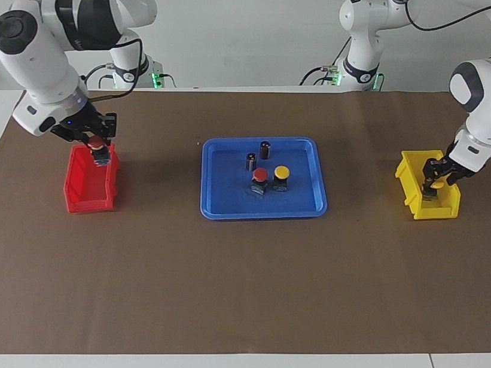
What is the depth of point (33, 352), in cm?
77.7
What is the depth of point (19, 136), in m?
1.10
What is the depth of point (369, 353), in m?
0.79
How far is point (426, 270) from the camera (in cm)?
89.5
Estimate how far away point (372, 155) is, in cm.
109.2
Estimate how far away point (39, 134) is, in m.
0.64
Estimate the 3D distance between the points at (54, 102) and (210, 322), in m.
0.56
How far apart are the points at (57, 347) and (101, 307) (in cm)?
11.1
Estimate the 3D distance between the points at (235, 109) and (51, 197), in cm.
59.9
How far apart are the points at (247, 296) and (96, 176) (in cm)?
53.3
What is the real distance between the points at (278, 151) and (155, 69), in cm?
66.9
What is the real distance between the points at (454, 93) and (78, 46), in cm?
75.4
